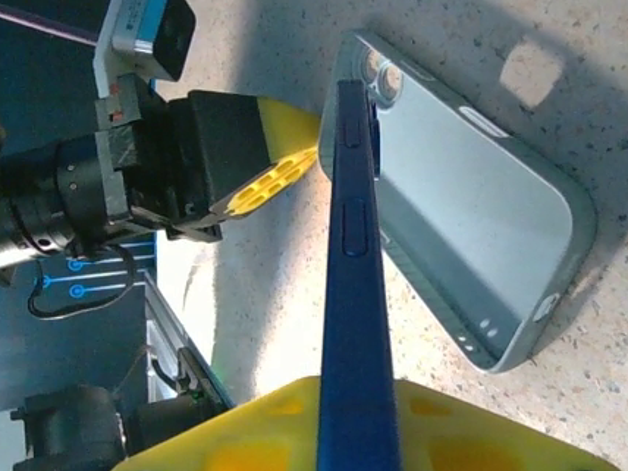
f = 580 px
The actual distance between pixel [235, 13] and pixel [555, 179] is close to 0.315m.
Pixel [235, 13] has a depth from the camera of 0.412m.
From where the picture was taken, pixel [555, 179] is about 0.164m away.
The 3D distance between pixel [295, 52] and pixel [313, 173] comes to 0.072m.
Seen from the camera, pixel [401, 272] lies at a depth of 0.236m.
